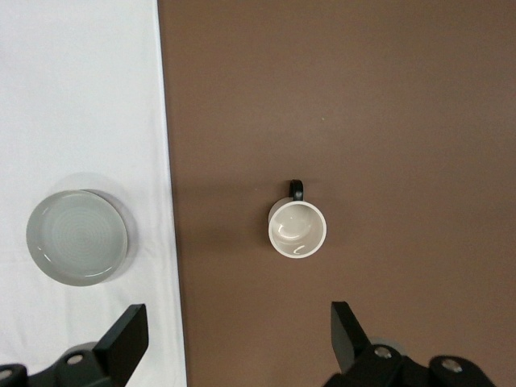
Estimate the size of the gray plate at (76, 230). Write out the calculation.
Actual span ~ 18.4 cm
Opposite edges: (41, 202), (111, 273)
Apparent span = sqrt((111 - 41)**2 + (273 - 202)**2) = 100 px
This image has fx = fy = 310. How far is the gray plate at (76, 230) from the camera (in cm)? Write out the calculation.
Depth = focal length * actual span / apparent span = 310 * 18.4 / 100 = 57.0 cm
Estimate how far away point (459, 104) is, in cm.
55.9
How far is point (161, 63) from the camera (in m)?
0.544
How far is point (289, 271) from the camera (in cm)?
60.0
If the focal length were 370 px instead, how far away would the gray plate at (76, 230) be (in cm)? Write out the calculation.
Depth = focal length * actual span / apparent span = 370 * 18.4 / 100 = 68.1 cm
